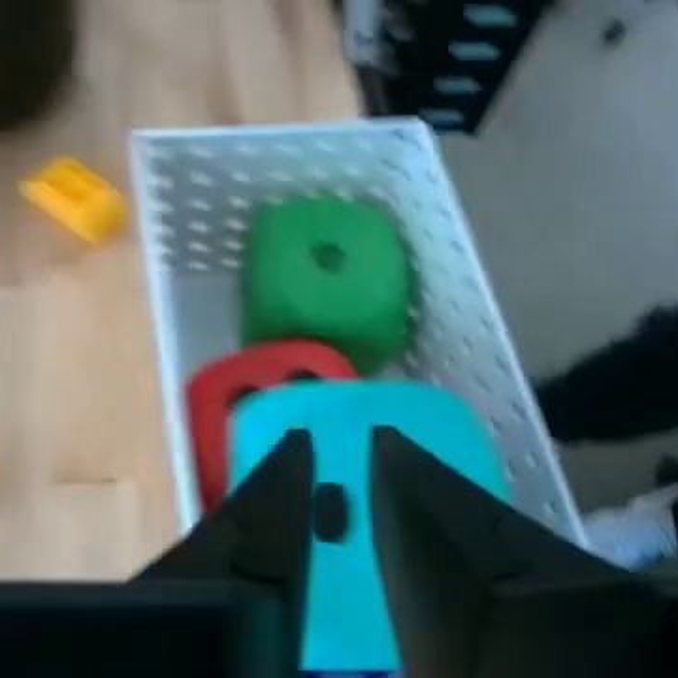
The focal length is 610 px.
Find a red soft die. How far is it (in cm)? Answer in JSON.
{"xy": [272, 364], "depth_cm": 26.9}
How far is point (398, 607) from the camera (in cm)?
8.6
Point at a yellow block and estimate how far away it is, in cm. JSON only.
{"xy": [66, 189], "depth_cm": 37.3}
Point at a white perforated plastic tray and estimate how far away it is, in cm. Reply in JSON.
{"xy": [209, 172], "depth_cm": 29.6}
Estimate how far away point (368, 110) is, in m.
0.472
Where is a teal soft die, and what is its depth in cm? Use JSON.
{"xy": [339, 411], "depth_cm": 17.7}
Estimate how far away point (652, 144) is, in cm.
175.6
